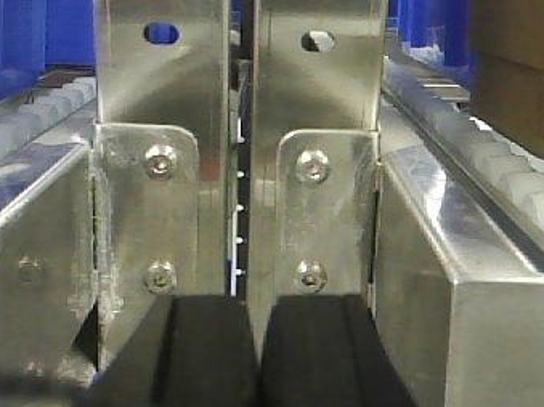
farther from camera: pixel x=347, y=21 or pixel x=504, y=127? Pixel x=504, y=127.
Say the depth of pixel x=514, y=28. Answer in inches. Roughly 18.8 in.
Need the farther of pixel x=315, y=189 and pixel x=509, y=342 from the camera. Pixel x=315, y=189.
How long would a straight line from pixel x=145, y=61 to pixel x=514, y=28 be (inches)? Roughly 11.2 in.
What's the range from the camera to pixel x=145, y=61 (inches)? Roughly 10.8 in.
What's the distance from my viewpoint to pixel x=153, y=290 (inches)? Roughly 11.9 in.
